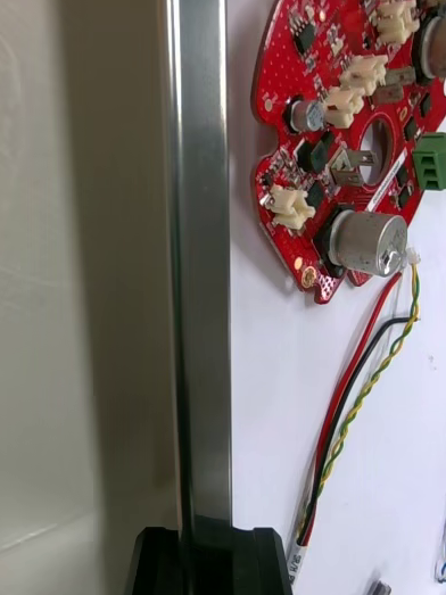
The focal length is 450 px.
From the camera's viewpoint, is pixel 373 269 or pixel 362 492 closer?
pixel 373 269

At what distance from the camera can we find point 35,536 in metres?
0.095

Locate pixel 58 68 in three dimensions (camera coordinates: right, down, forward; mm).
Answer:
(-31, -44, 87)

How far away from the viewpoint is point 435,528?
0.719ft

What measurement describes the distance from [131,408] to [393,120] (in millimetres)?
108

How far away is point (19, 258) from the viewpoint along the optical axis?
87mm

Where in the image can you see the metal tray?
(200,245)

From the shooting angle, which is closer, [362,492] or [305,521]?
[305,521]

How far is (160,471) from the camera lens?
0.113 metres

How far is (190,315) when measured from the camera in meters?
0.081

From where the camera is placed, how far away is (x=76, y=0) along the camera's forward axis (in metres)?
0.087

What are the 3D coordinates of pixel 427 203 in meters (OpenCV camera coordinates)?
(0.074, -0.034, 0.166)

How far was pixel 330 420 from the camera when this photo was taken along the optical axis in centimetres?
15.1

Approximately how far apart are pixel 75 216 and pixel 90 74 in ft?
0.092

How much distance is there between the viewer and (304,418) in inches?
5.62

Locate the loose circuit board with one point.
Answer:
(345, 131)

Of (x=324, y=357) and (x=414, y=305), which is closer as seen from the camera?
(x=324, y=357)

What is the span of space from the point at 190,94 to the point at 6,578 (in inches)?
4.11

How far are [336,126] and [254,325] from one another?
0.054 metres
